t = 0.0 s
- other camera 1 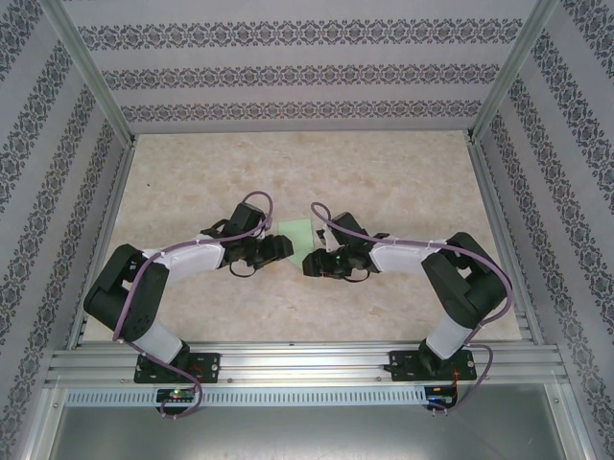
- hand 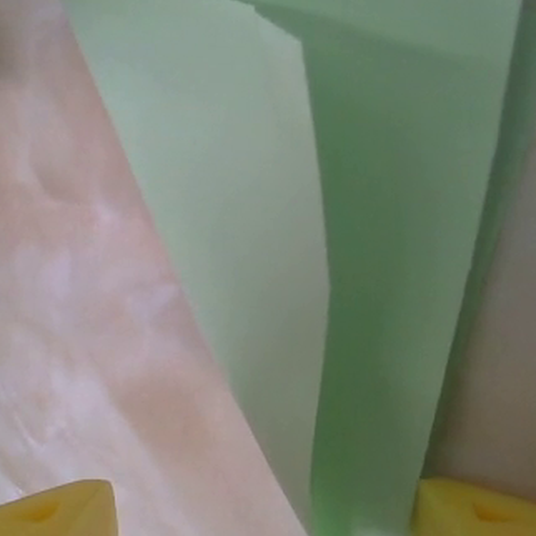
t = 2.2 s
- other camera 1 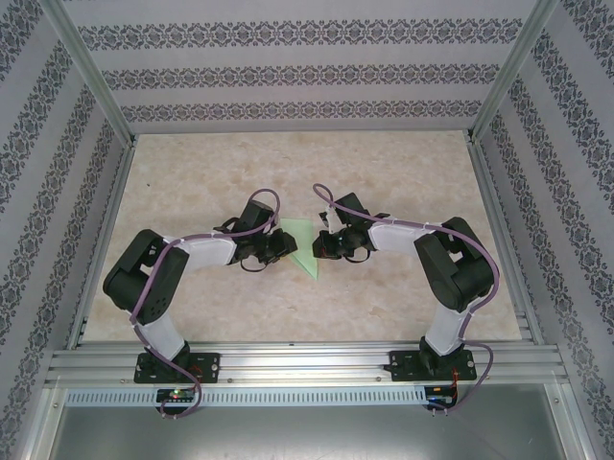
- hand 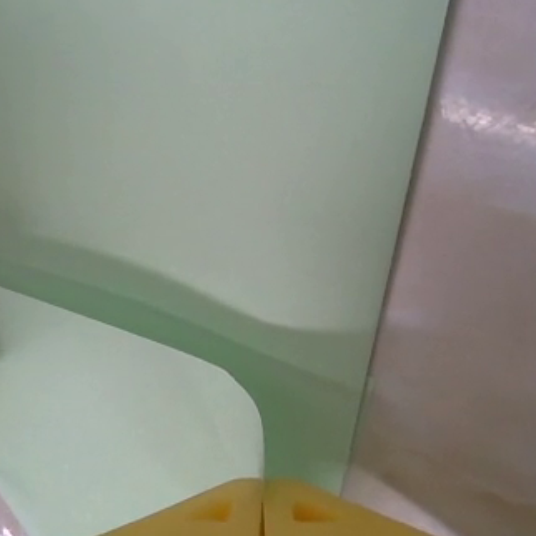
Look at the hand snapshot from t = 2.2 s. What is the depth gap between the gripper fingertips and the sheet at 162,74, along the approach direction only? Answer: 41 mm
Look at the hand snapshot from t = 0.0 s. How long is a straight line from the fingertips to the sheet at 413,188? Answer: 50 mm
